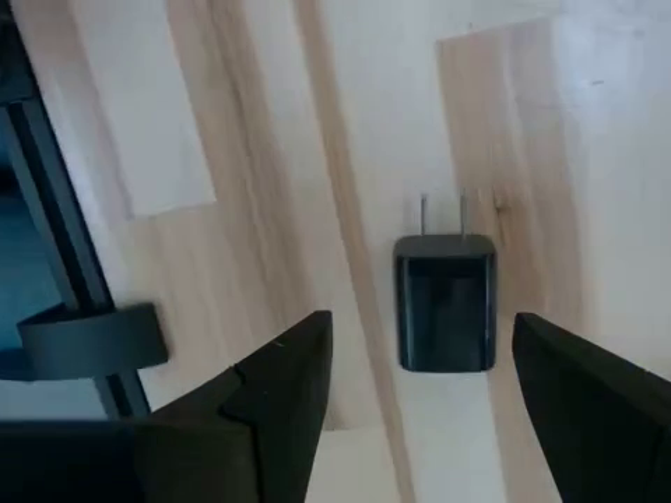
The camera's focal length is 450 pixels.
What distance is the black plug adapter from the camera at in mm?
129 millimetres
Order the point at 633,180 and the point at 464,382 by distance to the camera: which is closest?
The point at 633,180
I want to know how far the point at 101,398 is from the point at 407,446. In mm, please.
128 millimetres
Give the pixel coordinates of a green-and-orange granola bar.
No green-and-orange granola bar visible
